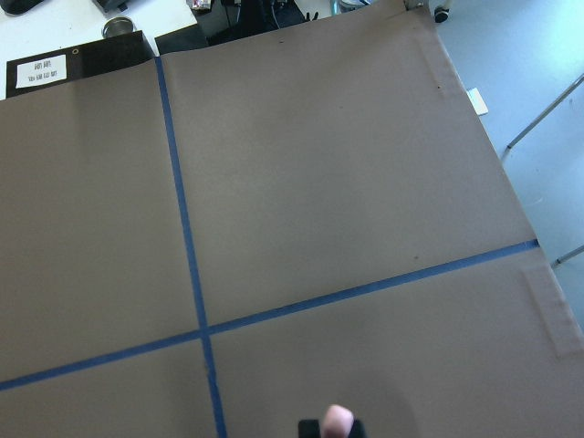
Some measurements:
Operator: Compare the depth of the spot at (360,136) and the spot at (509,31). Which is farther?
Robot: the spot at (509,31)
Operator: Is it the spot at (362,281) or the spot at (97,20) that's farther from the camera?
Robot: the spot at (97,20)
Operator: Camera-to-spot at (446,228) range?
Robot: 50.6 cm
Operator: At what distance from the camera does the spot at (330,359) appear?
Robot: 46.4 cm
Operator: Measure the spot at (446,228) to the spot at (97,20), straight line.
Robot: 71.8 cm
